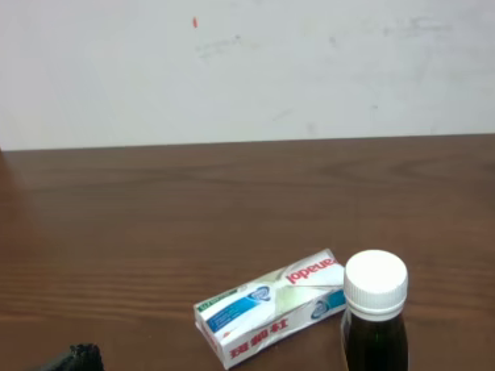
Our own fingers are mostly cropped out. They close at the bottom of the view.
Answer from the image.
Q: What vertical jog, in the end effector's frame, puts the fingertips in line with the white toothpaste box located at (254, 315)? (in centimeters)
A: Down by 11.7 centimeters
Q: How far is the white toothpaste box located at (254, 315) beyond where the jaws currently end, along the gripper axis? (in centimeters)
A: 15.7 centimeters
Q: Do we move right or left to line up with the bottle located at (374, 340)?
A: Right
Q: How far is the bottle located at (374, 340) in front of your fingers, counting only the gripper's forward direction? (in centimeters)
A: 8.2 centimeters
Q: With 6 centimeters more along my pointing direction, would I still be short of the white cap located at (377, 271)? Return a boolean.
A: True
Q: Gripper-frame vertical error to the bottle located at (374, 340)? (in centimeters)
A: Down by 7.0 centimeters
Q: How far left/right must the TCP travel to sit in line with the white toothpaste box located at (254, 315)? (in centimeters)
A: Left by 2.8 centimeters
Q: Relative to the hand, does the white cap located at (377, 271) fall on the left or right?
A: Right
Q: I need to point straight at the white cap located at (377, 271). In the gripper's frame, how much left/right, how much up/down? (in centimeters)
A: Right by 3.7 centimeters, down by 3.9 centimeters
